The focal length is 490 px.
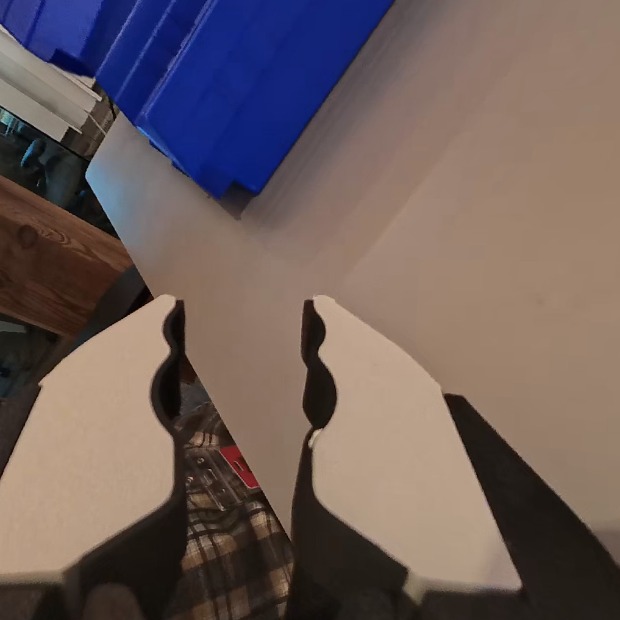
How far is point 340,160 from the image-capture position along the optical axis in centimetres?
32.2

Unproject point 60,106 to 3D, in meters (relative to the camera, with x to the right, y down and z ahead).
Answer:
(-2.322, -1.860, 4.342)

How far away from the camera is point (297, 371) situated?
0.268 m

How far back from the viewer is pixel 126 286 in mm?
591

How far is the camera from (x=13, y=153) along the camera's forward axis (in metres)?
2.671

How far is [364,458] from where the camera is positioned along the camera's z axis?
0.080 meters

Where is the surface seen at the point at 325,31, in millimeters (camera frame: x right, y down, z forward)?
(6, -178, 332)

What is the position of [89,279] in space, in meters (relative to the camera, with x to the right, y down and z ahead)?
(-0.398, -0.054, 0.835)

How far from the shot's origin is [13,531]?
0.060 m

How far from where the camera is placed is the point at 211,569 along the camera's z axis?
0.309 m

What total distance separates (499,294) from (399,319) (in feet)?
0.149

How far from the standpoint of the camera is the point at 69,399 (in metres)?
0.083

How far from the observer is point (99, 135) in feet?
13.915
